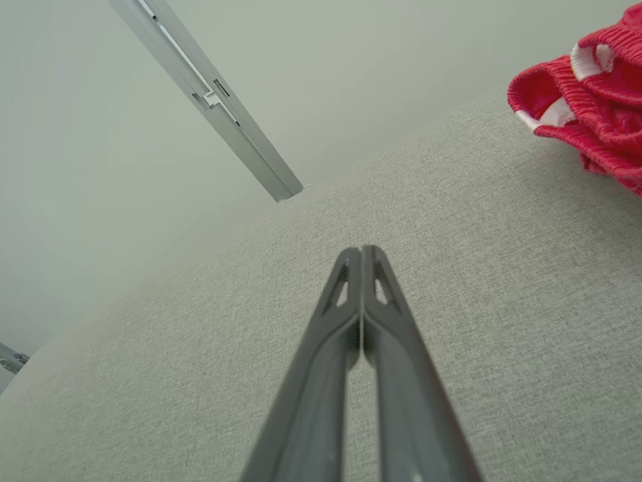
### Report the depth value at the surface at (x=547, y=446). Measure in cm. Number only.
14.5

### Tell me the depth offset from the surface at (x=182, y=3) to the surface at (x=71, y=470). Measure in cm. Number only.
-28.7

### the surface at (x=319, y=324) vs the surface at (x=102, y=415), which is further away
surface at (x=102, y=415)

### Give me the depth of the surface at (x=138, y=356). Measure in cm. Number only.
37.6

